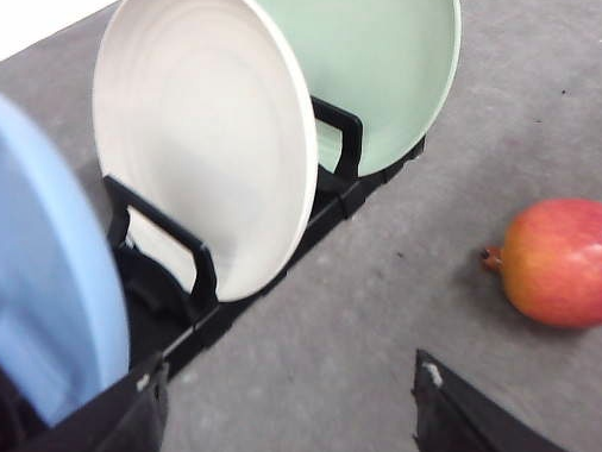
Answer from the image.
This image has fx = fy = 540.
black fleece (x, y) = not in frame
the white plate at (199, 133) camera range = 0.371 meters
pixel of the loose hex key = no loose hex key in this image
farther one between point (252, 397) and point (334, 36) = point (334, 36)
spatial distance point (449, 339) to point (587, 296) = 0.087 meters
